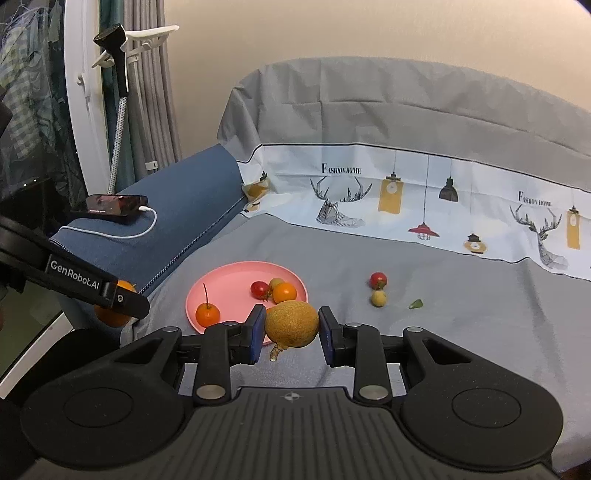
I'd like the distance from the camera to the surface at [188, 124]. 1068 millimeters
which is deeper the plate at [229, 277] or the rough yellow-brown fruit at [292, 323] the plate
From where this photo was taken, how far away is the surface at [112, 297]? 134 millimeters
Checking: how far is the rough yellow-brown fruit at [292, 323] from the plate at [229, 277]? 390 millimeters
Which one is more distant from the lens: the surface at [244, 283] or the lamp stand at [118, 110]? the lamp stand at [118, 110]
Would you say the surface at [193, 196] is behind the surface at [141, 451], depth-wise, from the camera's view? yes
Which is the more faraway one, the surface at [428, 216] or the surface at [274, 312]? the surface at [428, 216]
